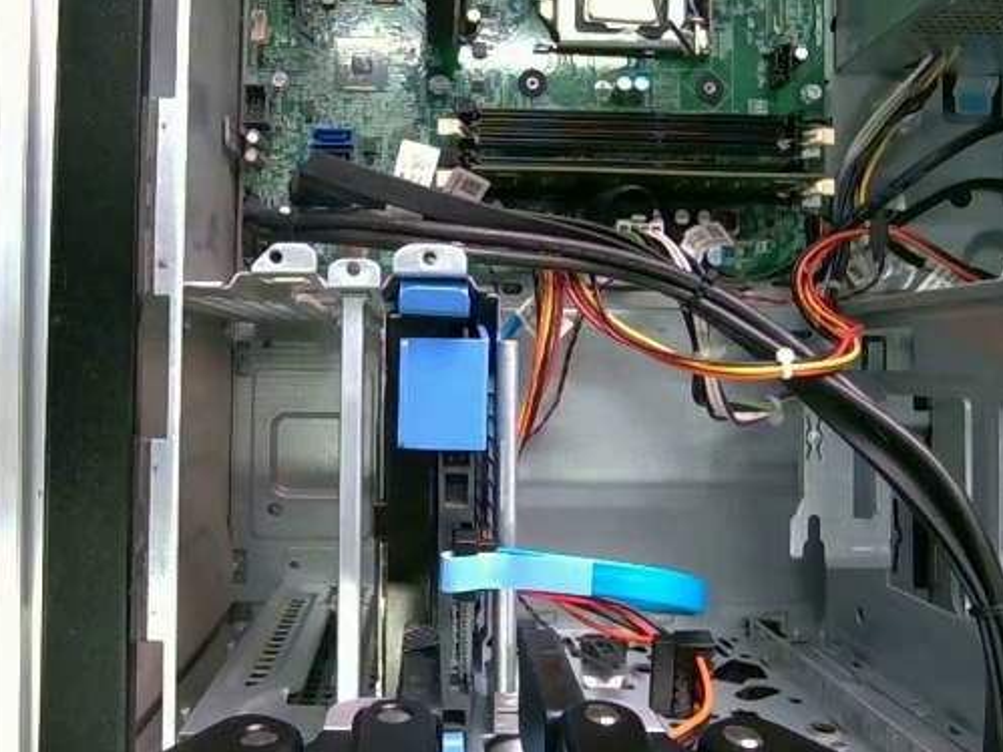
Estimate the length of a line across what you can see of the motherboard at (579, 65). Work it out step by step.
True span ≈ 24.6 cm
Edge pixels: (246, 65), (825, 65)
Apparent span = 825 − 246 = 579 px
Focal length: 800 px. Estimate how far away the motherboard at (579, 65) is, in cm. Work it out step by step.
Depth = focal length × true span / apparent span = 800 × 24.6 / 579 = 34.0 cm
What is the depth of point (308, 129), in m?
0.331
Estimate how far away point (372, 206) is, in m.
0.270
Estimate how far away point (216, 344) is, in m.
0.308
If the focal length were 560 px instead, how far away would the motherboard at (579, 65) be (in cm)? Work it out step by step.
Depth = focal length × true span / apparent span = 560 × 24.6 / 579 = 23.8 cm
